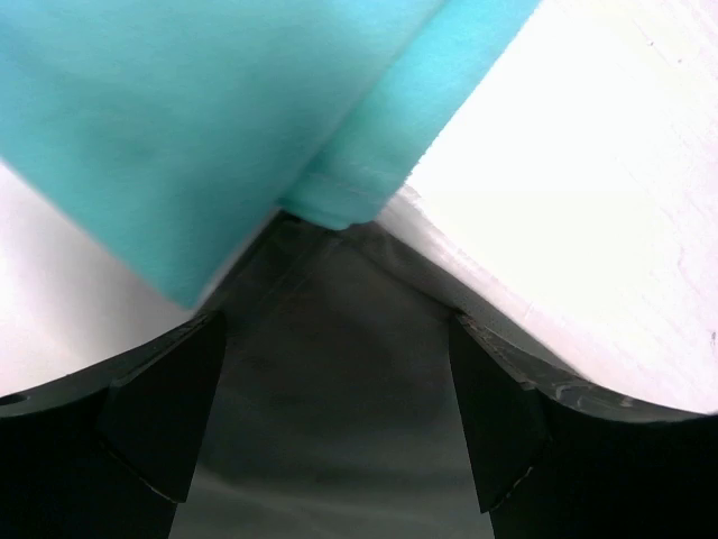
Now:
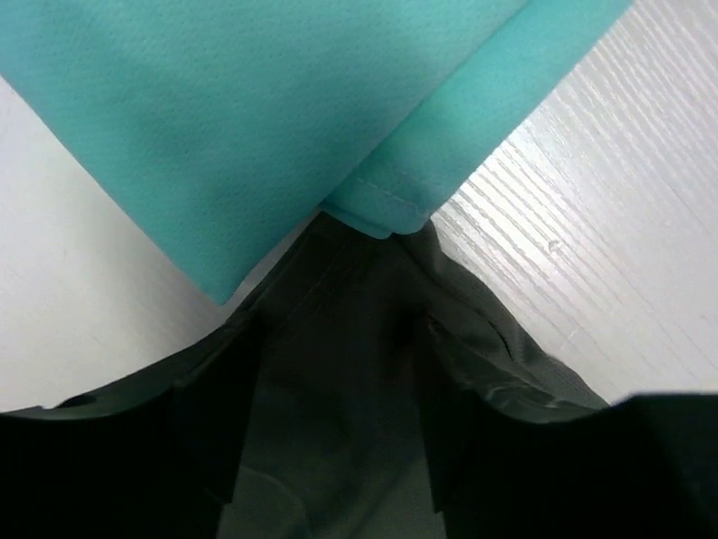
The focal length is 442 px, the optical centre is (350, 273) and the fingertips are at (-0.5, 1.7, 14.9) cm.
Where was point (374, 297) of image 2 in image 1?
[344, 288]
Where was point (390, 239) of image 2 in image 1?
[349, 229]
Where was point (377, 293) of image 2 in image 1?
[347, 284]
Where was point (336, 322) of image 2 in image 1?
[310, 317]
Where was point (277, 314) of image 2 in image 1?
[241, 313]
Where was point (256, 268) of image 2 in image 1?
[218, 269]
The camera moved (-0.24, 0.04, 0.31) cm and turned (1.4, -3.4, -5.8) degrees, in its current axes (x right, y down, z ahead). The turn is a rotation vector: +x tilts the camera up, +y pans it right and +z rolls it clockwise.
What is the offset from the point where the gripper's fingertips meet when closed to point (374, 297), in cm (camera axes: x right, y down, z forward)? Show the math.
Same point in image 1: (344, 288)
Lens distortion: small
With the camera's turn undone = (344, 288) rotated by (-1.4, 3.4, 5.8) degrees = (368, 299)
Shift in x = 368 - 374 = -6 px, too small to triangulate
Depth by eye ~ 14.4 cm
Right of the camera = (x - centre x) * depth / focal length = (374 - 350) * 14.4 / 442 = 0.8 cm
Down from the camera = (y - centre y) * depth / focal length = (297 - 273) * 14.4 / 442 = 0.8 cm
Offset = (right, down, depth) - fingertips = (0.8, 0.8, 14.4) - (-0.5, 1.7, 14.9) = (1.3, -0.9, -0.5) cm
Between the fingers? yes
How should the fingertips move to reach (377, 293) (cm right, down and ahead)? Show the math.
Same point in image 1: (347, 284)
Lens distortion: small
With the camera's turn undone = (347, 284) rotated by (-1.4, 3.4, 5.8) degrees = (372, 296)
Shift in x = 372 - 377 = -5 px, too small to triangulate
Depth by eye ~ 14.4 cm
Right of the camera = (x - centre x) * depth / focal length = (377 - 350) * 14.4 / 442 = 0.9 cm
Down from the camera = (y - centre y) * depth / focal length = (293 - 273) * 14.4 / 442 = 0.7 cm
Offset = (right, down, depth) - fingertips = (0.9, 0.7, 14.4) - (-0.5, 1.7, 14.9) = (1.4, -1.0, -0.5) cm
Between the fingers? maybe
